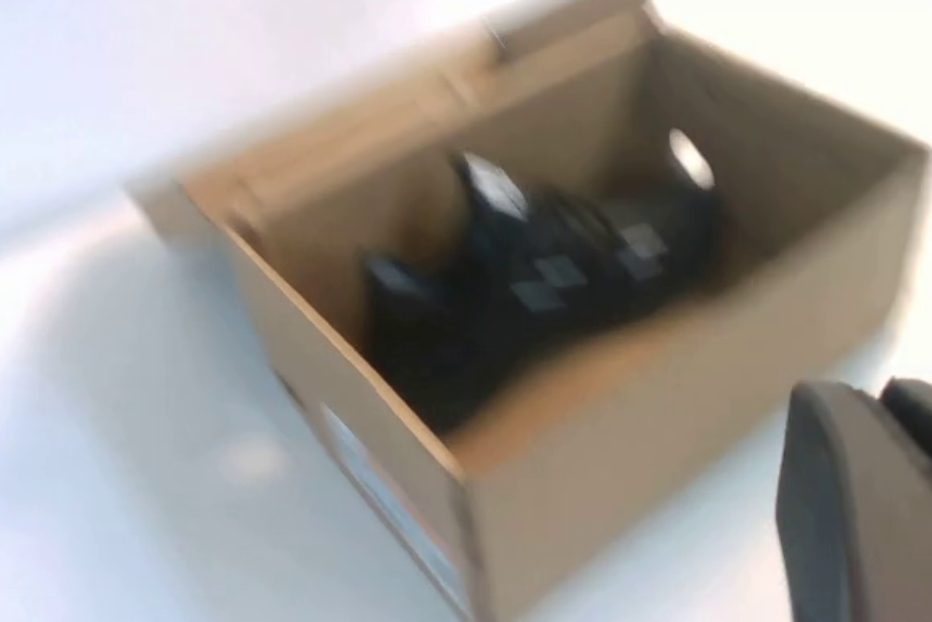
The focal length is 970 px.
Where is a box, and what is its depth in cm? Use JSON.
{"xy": [625, 447], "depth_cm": 43.9}
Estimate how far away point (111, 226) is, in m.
0.74
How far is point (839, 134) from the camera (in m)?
0.57
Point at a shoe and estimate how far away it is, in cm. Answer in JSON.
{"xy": [528, 268], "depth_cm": 56.5}
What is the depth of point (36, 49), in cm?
64.6
